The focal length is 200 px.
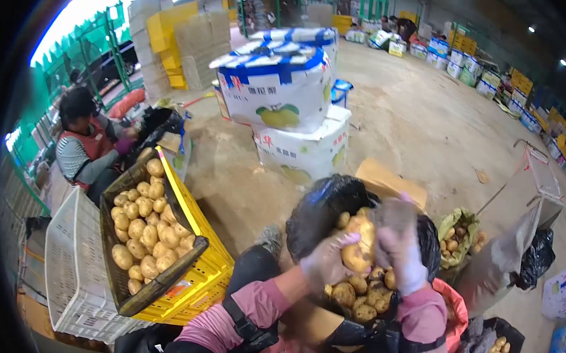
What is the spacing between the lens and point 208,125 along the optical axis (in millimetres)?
1614

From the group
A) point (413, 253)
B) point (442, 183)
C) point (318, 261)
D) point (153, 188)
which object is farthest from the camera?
point (442, 183)

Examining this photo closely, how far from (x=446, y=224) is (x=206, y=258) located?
890 mm

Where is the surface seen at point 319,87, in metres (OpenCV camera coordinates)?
(0.129, -0.339, 0.706)

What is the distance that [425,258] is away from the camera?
0.477m

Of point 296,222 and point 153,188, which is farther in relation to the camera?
point 153,188

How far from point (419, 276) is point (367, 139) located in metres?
1.255

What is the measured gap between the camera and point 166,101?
202.1 centimetres

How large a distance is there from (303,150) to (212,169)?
68.5cm

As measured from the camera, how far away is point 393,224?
0.953ft

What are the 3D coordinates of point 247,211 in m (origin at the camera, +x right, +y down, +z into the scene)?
(-0.191, 0.185, 1.067)

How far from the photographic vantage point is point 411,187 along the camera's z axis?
63.2 cm

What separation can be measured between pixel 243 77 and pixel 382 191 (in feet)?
2.118

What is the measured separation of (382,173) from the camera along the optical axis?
26.95 inches

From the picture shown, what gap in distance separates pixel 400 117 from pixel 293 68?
1431 mm

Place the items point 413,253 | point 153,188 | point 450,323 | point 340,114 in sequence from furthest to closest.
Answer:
point 340,114, point 153,188, point 450,323, point 413,253

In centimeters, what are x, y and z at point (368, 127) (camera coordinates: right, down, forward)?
(65.3, -39.6, 143.7)

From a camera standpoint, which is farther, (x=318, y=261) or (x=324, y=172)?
(x=324, y=172)

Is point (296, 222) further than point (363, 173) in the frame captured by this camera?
No

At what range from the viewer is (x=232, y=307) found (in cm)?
29.5

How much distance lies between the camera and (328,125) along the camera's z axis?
89.0 cm

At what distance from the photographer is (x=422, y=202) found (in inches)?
22.95

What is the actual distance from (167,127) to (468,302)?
5.543 feet
